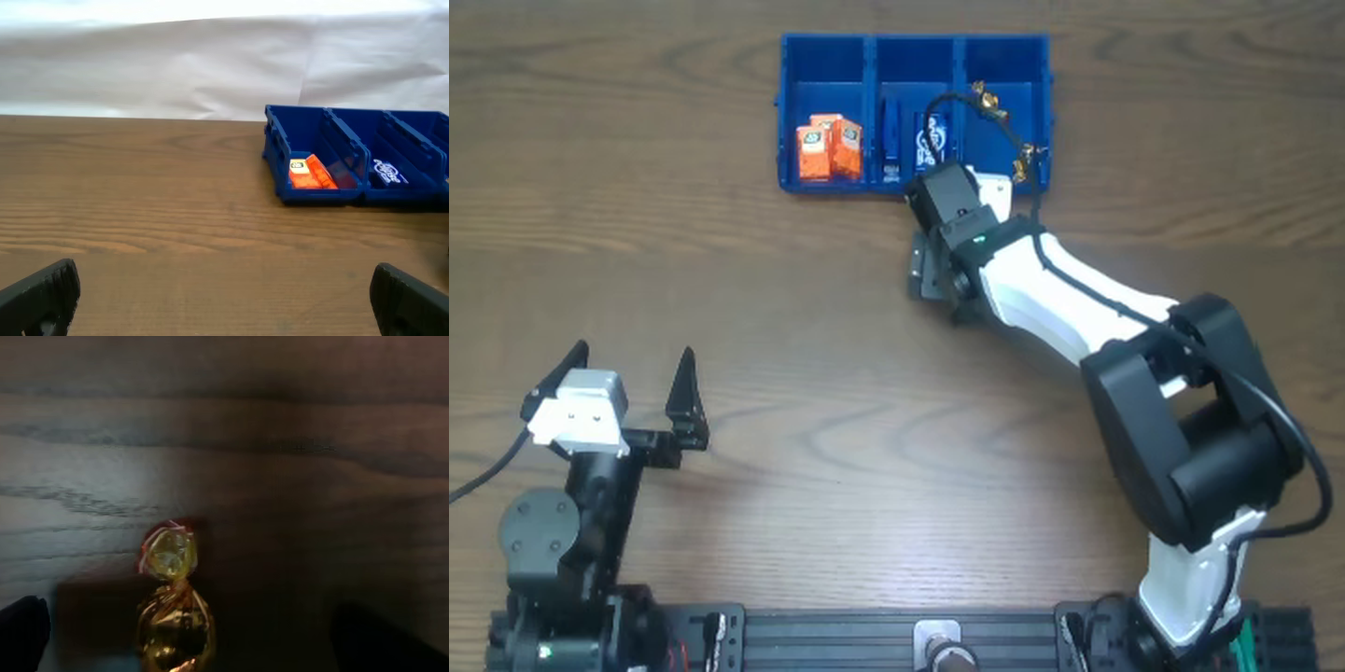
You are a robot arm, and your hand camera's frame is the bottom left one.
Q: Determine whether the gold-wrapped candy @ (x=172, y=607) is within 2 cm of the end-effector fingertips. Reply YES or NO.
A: YES
